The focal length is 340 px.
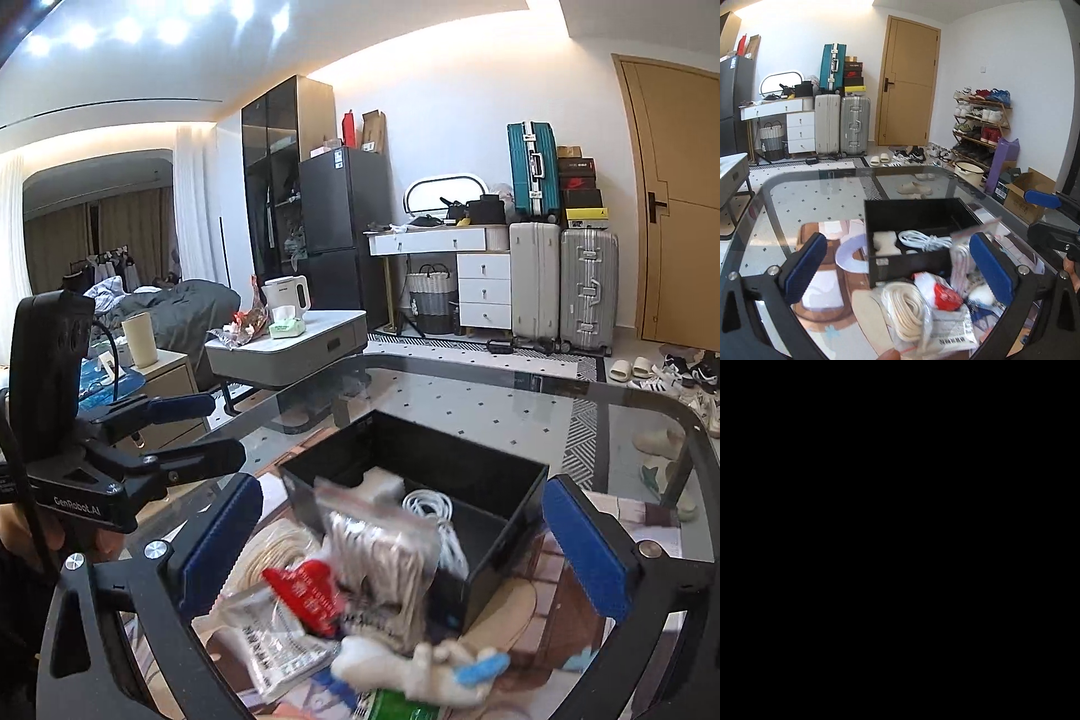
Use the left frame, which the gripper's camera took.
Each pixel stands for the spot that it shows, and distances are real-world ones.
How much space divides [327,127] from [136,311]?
7.174ft

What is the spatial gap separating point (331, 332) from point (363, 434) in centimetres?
110.5

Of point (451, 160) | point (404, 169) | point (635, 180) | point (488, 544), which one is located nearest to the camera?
point (488, 544)

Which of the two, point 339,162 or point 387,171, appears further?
point 387,171

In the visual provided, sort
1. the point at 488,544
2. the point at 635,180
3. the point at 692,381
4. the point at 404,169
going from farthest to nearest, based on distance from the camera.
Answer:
1. the point at 404,169
2. the point at 635,180
3. the point at 692,381
4. the point at 488,544

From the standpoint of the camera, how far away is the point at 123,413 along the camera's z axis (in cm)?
19.4

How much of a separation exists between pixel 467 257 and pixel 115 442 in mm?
2109

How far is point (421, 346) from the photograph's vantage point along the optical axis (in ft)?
7.067

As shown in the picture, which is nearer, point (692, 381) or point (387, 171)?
point (692, 381)

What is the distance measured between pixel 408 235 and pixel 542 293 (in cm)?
93.8

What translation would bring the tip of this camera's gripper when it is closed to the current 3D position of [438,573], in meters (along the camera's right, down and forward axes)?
(0.020, 0.065, 0.022)

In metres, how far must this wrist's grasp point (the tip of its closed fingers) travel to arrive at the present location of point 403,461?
0.187

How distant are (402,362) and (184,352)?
5.003 ft

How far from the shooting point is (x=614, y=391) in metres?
0.447

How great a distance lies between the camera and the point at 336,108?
254.7cm

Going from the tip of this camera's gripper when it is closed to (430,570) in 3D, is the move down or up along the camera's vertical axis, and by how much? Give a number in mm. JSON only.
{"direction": "down", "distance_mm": 58}

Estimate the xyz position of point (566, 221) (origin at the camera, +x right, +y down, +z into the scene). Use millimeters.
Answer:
(1175, -847, 1615)

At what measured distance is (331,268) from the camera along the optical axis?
8.472 ft

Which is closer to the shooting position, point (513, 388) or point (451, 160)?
point (513, 388)

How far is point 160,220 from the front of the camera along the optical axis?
13.997 feet

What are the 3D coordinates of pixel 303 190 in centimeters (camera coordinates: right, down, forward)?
(-48.7, -136.8, 249.2)

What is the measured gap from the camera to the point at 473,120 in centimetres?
197.5

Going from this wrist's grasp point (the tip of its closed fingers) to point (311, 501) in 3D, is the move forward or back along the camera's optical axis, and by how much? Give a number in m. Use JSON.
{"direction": "forward", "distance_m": 0.106}

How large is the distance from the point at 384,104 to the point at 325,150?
2.249 feet

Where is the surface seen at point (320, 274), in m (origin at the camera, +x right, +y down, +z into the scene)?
(-0.333, -0.690, 2.683)

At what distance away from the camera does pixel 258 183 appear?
2836 millimetres

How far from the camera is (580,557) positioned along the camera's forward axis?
0.065 m
